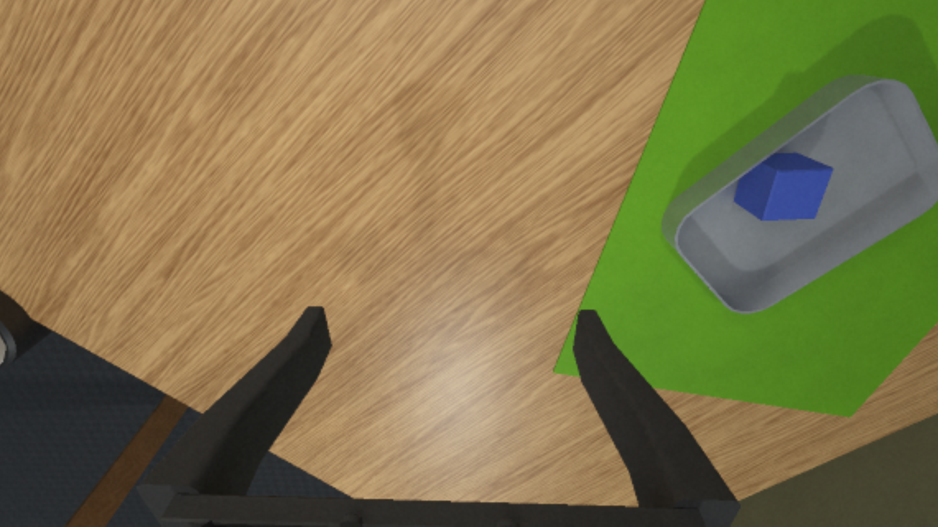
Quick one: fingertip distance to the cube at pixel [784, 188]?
250 millimetres
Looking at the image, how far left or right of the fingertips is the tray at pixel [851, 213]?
Right 296 millimetres
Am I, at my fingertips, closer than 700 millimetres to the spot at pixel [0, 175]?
Yes
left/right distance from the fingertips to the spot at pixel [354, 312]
Left 96 millimetres
